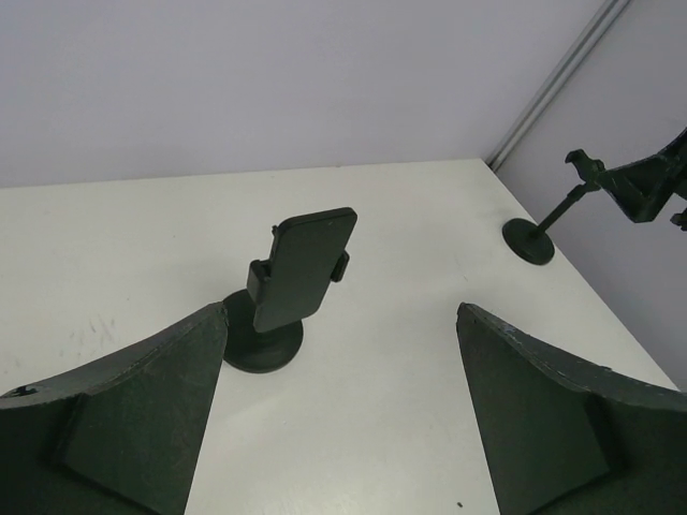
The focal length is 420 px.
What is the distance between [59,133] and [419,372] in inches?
21.41

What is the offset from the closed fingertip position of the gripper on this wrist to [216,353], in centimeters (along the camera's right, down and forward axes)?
(-4.1, 1.2, -1.1)

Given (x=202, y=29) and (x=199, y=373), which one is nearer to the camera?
(x=199, y=373)

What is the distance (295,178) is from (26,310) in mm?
424

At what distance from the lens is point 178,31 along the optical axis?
1.559ft

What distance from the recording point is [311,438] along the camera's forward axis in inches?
18.29

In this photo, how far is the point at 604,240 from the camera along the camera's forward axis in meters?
0.84

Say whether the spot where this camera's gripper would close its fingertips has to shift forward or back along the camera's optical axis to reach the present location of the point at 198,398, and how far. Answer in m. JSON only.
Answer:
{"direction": "back", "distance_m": 0.029}

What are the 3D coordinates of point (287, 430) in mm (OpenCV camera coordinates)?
(-65, 183, 460)

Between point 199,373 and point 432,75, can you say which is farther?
point 432,75

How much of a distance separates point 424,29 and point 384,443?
1.907 ft

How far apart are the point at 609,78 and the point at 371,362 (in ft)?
2.31

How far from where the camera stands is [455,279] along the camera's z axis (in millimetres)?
703

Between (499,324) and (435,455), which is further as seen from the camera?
(435,455)

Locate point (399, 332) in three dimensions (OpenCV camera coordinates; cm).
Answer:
(7.6, 9.6, 59.6)

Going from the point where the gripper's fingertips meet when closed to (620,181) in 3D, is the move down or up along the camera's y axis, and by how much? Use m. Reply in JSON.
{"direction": "up", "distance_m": 0.099}

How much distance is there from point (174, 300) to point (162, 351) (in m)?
0.44

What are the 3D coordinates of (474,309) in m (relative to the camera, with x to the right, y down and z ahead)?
(0.041, 0.014, 0.134)

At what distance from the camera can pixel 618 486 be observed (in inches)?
2.53

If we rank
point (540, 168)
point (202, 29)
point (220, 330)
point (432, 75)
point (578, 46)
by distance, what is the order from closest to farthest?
point (220, 330) < point (202, 29) < point (432, 75) < point (578, 46) < point (540, 168)

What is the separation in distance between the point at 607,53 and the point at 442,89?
0.33 metres

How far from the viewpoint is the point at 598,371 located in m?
0.09

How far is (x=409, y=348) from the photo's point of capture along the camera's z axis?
0.58 metres

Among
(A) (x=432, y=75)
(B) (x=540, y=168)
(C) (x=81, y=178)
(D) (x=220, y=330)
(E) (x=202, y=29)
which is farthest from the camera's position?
(B) (x=540, y=168)

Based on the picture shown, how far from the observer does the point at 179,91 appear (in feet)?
1.75

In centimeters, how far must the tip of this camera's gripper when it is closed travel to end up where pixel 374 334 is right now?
43.9

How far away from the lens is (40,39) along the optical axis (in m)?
0.42
